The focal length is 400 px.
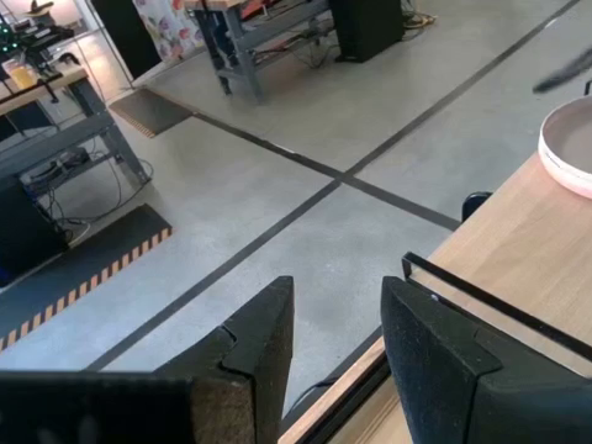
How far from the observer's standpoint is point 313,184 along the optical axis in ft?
7.90

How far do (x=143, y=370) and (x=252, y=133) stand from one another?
77.68 inches

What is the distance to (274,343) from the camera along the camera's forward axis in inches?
2.90

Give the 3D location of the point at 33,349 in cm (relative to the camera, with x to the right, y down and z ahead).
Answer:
(-129.6, 63.2, 198.2)

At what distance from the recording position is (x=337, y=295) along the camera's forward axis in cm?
172.7

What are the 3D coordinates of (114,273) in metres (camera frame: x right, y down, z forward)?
(-1.029, 0.290, 2.275)

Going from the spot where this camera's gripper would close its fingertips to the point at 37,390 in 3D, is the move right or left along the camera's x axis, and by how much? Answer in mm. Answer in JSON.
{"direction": "left", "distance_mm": 36}

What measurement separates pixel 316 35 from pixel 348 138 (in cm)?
187.1

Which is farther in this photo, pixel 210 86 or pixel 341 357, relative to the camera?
pixel 210 86

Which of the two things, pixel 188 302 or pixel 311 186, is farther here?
pixel 311 186

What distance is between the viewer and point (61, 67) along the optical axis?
2488 millimetres

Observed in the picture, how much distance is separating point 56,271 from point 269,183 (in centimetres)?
139.8

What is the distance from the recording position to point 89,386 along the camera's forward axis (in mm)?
35

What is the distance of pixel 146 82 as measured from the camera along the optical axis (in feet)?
16.52

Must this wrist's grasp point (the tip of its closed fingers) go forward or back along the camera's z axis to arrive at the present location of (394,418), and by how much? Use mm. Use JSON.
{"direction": "forward", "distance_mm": 341}

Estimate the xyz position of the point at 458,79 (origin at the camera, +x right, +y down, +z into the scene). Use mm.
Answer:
(1211, -1063, 2945)

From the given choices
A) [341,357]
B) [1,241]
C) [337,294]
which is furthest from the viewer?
[1,241]

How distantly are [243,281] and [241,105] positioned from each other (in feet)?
7.09

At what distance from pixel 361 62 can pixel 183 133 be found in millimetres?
1742

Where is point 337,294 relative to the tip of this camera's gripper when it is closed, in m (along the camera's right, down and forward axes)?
(0.167, 0.294, 1.624)

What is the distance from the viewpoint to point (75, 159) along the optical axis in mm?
2876

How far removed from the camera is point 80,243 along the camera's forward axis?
260.0 centimetres

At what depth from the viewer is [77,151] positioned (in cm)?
287.9

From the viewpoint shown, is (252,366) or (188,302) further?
(188,302)

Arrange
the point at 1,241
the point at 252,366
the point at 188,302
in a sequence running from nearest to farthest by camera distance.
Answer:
the point at 252,366
the point at 188,302
the point at 1,241

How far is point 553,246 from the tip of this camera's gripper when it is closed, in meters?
0.37

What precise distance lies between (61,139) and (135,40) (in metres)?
2.95
